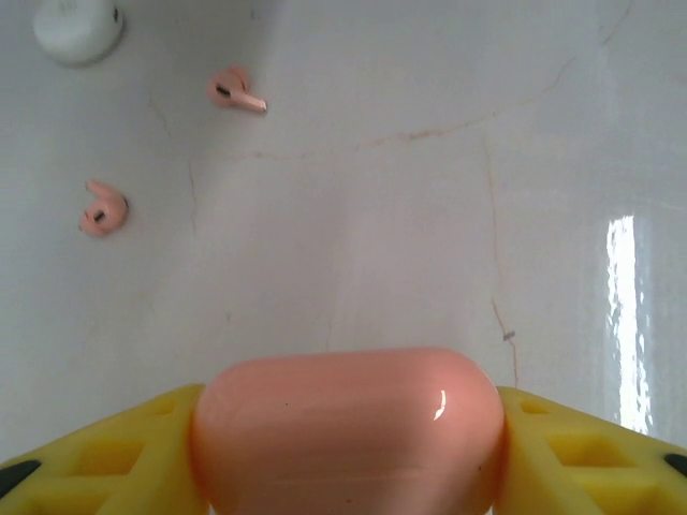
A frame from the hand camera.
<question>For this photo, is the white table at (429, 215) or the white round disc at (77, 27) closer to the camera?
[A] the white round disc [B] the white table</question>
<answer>B</answer>
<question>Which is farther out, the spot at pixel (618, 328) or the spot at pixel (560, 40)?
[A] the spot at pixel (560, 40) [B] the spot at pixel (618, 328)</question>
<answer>A</answer>
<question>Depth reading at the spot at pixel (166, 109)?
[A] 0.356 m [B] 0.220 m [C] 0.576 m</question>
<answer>B</answer>
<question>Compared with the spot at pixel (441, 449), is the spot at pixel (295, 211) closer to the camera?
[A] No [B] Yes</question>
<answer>A</answer>
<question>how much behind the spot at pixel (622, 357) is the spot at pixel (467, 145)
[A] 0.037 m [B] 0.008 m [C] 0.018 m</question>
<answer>A</answer>
